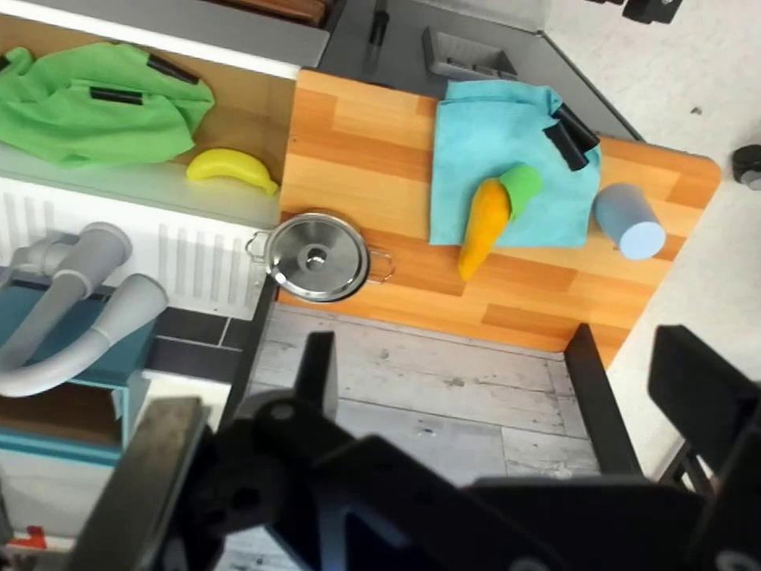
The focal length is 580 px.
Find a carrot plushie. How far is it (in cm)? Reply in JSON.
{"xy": [487, 222], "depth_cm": 52.1}
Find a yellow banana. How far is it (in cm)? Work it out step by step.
Position in the image: (231, 168)
Edge pixels: (191, 161), (269, 175)
Span in the image = √((269 - 191)² + (175 - 161)²) = 79 px
Physical span ≈ 8.2 cm
Distance = focal length · physical span / span in the image = 580 · 8.2 / 79 = 60.2 cm
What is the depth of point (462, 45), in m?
0.738
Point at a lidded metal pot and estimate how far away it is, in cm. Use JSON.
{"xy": [316, 258], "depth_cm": 55.5}
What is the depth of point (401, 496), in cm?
8.5
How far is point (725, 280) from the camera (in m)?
1.278
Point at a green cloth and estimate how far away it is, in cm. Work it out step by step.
Position in the image: (81, 108)
Edge pixels: (87, 44), (87, 164)
Span in the image = 164 - 44 = 120 px
Physical span ≈ 11.8 cm
Distance = focal length · physical span / span in the image = 580 · 11.8 / 120 = 57.0 cm
